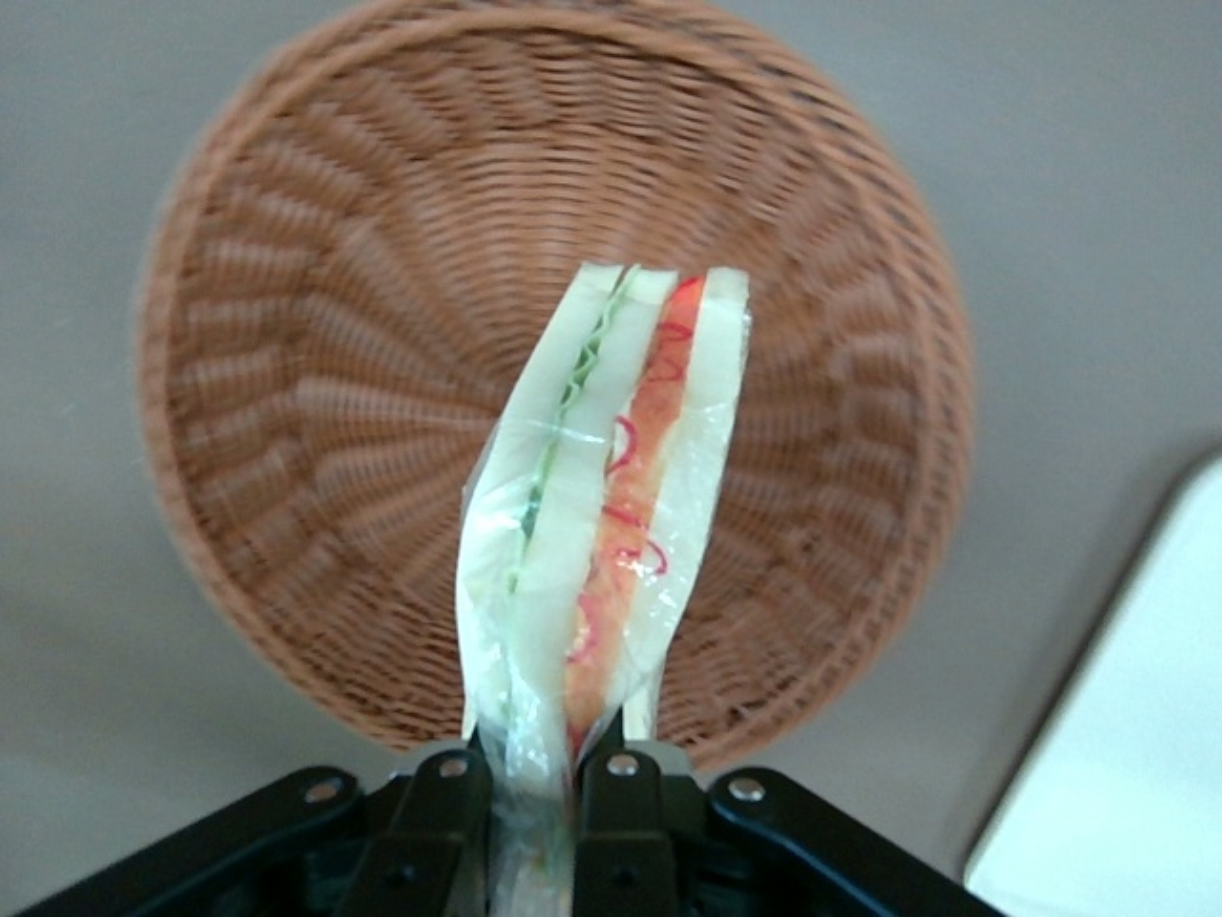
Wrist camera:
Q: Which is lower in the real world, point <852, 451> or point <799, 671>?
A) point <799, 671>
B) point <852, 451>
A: B)
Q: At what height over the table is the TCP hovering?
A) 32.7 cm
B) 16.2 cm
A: B)
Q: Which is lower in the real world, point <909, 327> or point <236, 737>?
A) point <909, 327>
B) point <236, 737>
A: B)
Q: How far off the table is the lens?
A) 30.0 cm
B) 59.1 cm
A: A)
